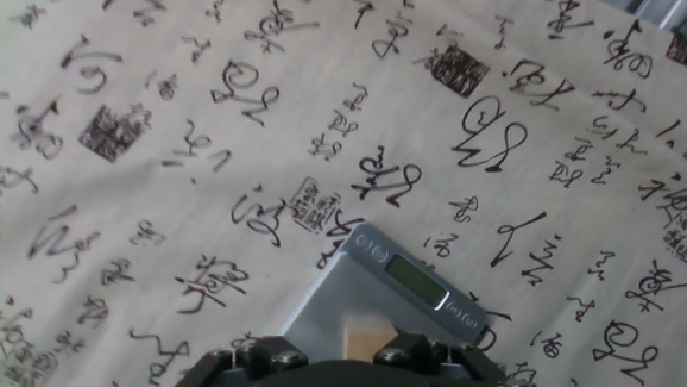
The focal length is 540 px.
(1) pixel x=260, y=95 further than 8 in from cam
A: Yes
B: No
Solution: A: Yes
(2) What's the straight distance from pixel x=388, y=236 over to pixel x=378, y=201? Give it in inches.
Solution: 0.9 in.
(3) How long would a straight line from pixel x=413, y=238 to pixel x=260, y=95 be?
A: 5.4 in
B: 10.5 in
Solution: A: 5.4 in
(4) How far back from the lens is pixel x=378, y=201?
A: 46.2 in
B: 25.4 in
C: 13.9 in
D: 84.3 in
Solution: C: 13.9 in
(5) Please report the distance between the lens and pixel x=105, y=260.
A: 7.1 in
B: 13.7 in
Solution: B: 13.7 in
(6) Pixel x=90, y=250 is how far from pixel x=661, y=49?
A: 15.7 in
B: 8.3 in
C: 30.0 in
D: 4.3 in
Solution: A: 15.7 in
